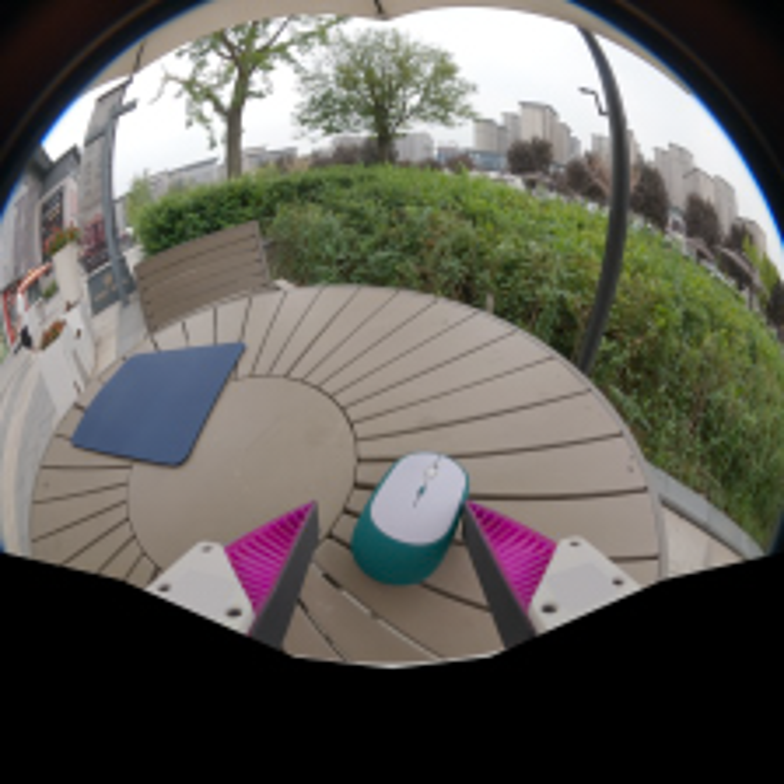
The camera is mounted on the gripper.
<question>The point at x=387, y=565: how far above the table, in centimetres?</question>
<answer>3.2 cm</answer>
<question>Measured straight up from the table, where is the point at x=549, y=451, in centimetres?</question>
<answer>0.0 cm</answer>
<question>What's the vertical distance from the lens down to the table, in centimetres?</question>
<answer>19.8 cm</answer>
